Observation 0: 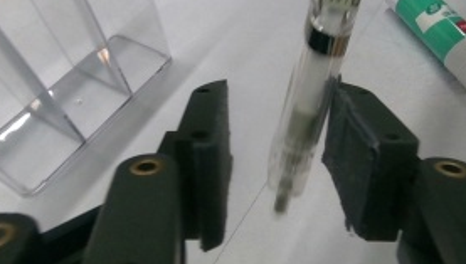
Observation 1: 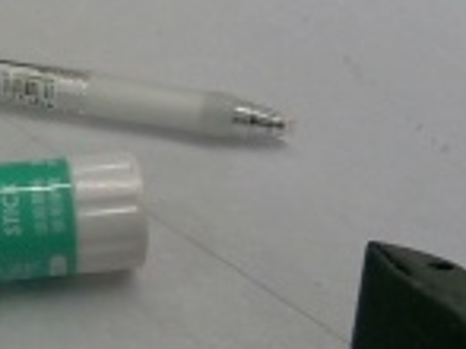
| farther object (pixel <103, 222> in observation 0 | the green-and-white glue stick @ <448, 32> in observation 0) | The green-and-white glue stick @ <448, 32> in observation 0. |
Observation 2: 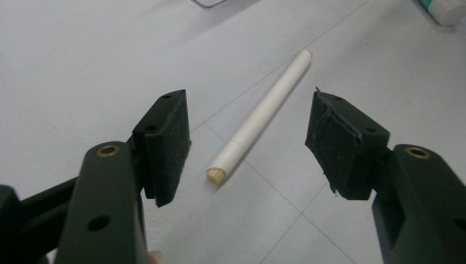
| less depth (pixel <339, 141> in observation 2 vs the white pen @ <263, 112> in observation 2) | Pixel <339, 141> in observation 2. |
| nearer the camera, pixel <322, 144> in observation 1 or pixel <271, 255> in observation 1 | Pixel <271, 255> in observation 1. |
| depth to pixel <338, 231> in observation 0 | 171 mm. |
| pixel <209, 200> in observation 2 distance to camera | 150 mm. |
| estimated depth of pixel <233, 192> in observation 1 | 176 mm. |
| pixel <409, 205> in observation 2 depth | 61 mm. |
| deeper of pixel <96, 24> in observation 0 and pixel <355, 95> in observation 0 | Pixel <96, 24> in observation 0. |
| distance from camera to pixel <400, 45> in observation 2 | 244 mm. |
